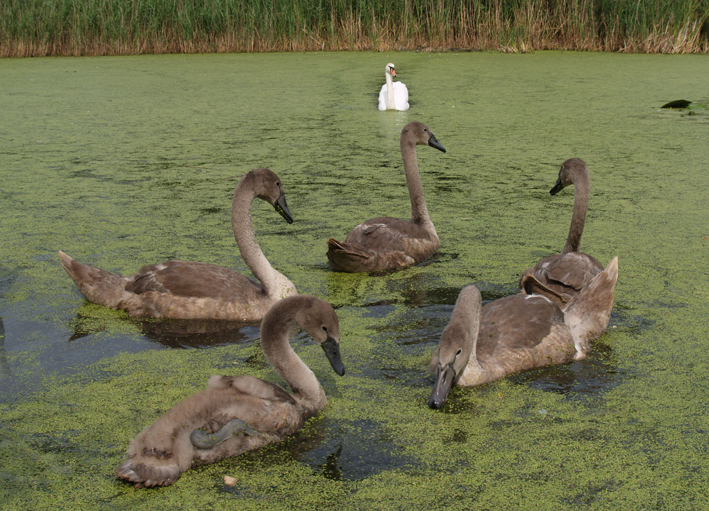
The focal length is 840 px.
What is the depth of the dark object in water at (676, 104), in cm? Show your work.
Endpoints: (662, 105), (691, 103)
Physical size ≈ 32.2 cm
Size in the image = √((691 − 662)² + (105 − 103)²) = 29 px
Distance = focal length × physical size ÷ size in the image = 840 × 32.2 ÷ 29 = 932.7 cm
